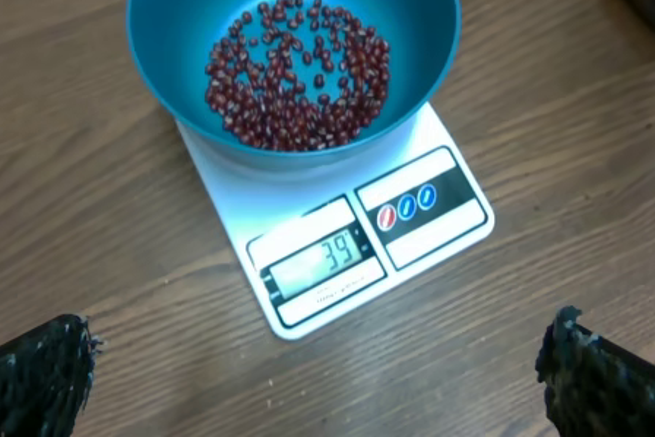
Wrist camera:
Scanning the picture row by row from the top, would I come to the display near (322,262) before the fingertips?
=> Yes.
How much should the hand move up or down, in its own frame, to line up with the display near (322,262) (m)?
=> Down by 0.098 meters.
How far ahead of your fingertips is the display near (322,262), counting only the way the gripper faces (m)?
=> 0.160 meters.
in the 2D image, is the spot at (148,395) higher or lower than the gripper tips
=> Lower.
